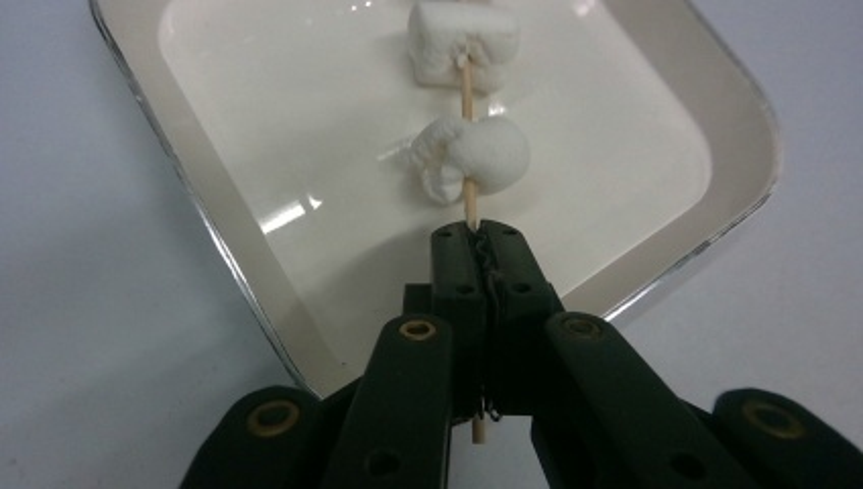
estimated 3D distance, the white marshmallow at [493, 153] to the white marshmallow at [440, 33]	40 millimeters
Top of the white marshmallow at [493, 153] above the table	26 millimeters
